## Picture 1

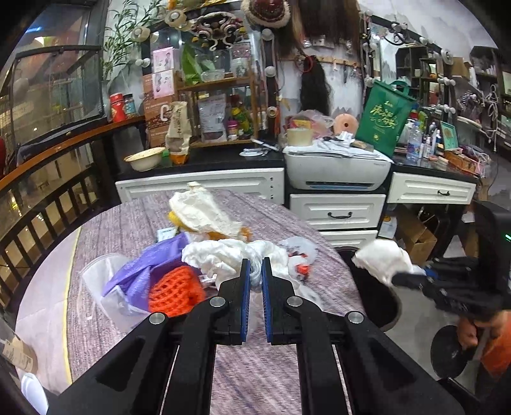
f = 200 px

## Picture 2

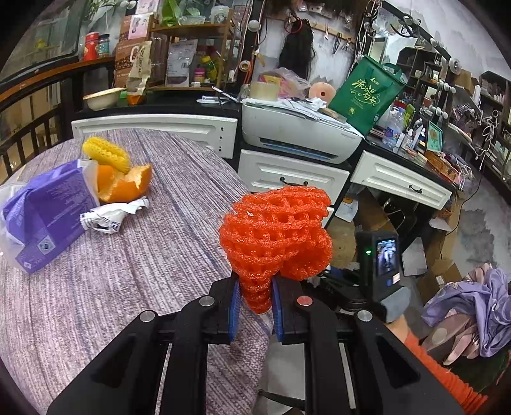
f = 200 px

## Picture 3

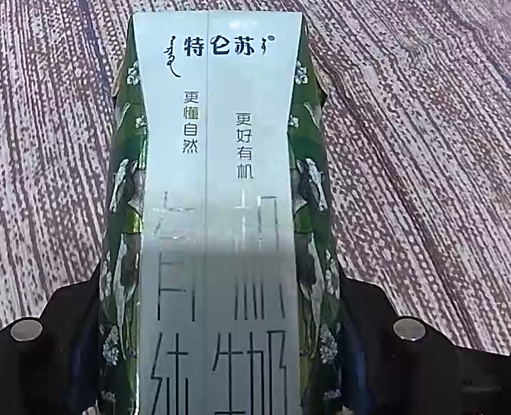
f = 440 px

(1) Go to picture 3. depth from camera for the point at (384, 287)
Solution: It's roughly 13.3 cm from the lens.
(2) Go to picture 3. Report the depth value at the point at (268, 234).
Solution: Roughly 8.2 cm from the viewpoint.
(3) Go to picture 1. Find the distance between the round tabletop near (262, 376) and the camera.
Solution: 16.3 cm or so.
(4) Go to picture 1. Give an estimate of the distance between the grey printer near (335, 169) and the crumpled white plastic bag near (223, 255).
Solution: They're about 62.6 cm apart.
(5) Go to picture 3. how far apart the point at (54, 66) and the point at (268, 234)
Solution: Around 12.0 cm.
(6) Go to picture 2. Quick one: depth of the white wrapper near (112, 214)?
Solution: Around 17.9 cm.
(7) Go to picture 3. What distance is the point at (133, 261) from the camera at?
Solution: Roughly 7.9 cm from the viewpoint.
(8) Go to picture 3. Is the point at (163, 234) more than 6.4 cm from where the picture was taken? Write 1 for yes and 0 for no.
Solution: 1
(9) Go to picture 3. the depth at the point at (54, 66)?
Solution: The depth is 15.0 cm.
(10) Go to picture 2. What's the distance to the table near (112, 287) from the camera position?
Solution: The table near (112, 287) sits about 14.8 cm away.
